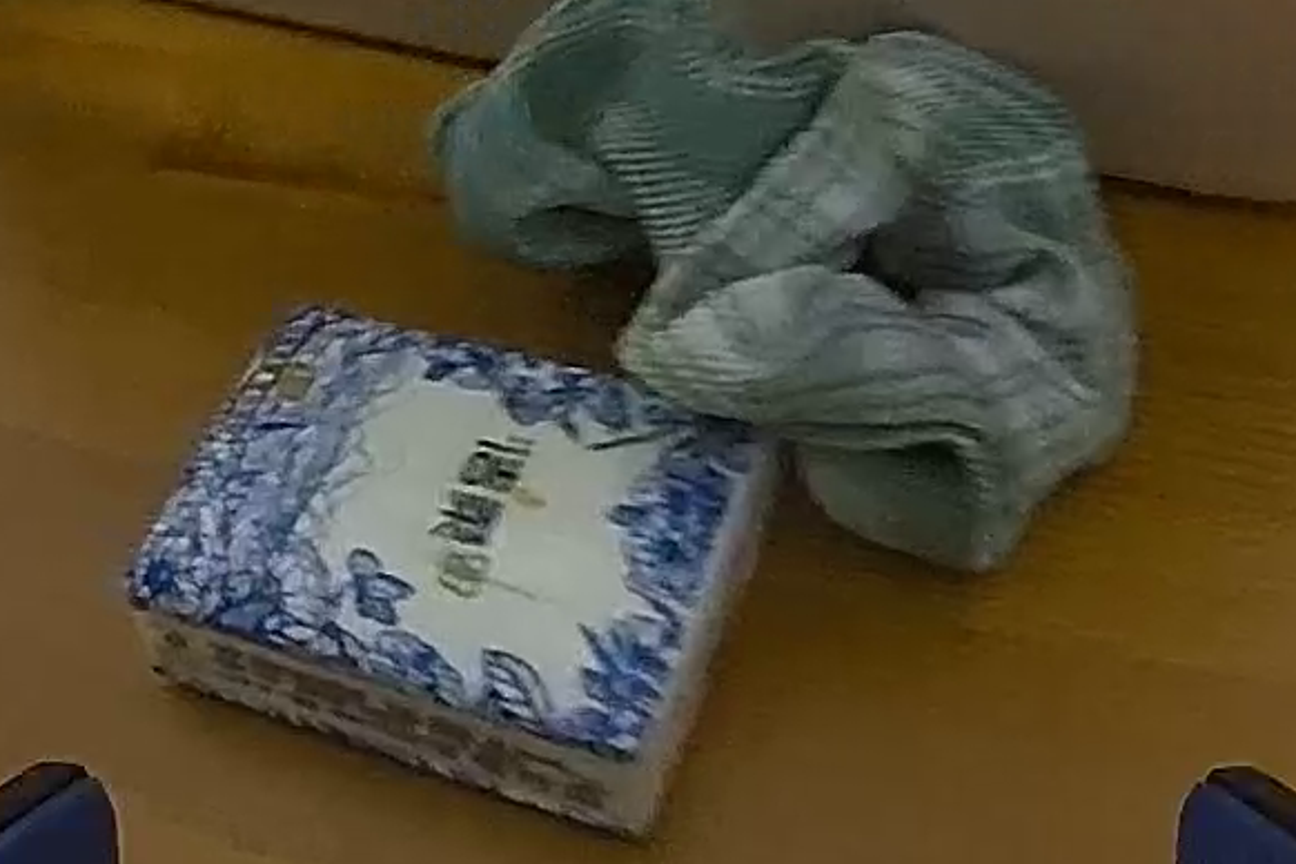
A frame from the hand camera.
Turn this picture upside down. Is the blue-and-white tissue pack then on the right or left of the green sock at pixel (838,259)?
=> Right
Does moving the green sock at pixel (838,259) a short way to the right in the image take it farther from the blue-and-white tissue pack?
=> Yes
